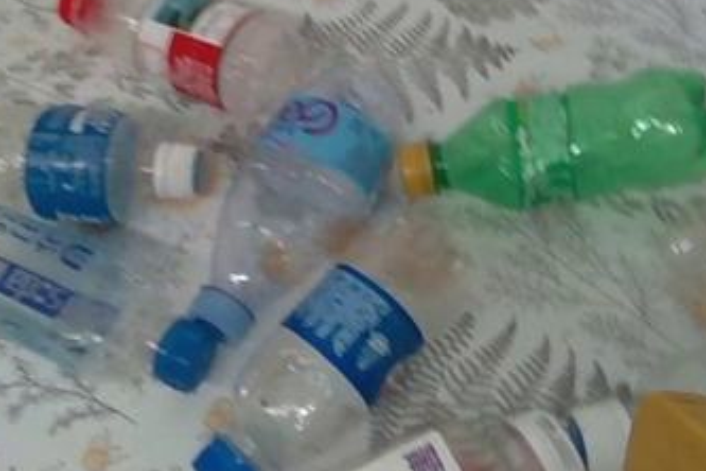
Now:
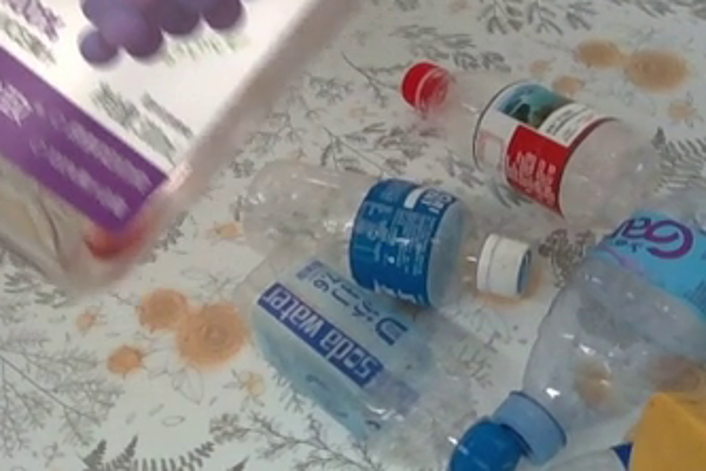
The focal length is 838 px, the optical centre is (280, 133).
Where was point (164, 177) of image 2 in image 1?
moved
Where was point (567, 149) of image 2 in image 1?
[220, 48]
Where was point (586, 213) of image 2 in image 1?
[247, 105]
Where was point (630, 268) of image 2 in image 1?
[290, 150]
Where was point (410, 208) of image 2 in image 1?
[78, 133]
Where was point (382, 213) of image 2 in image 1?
[51, 142]
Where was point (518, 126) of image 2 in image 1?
[173, 32]
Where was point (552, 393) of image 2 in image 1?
[238, 279]
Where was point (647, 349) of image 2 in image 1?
[315, 218]
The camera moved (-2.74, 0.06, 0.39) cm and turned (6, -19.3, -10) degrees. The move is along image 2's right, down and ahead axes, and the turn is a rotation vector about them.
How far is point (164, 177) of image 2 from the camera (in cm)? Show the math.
Same point in image 1: it moved, so can't triangulate
Depth by eye ~ 17.4 cm
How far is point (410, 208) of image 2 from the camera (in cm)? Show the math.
Same point in image 1: (78, 133)
Lens distortion: small
Without the rotation = (78, 133) rotated by (-6, 19.3, 10) degrees = (358, 210)
Shift in x = 358 - 410 = -52 px
Pixels from centre = 358 - 280 = 78 px
Depth = (focal length * move right - pixels from centre * move ahead) / shift = (838 * (-2.74) - 78 * 0.39) / (-52) = (-2296.12 - 30.42) / (-52) = -2326.54 / (-52) = 44.7 cm
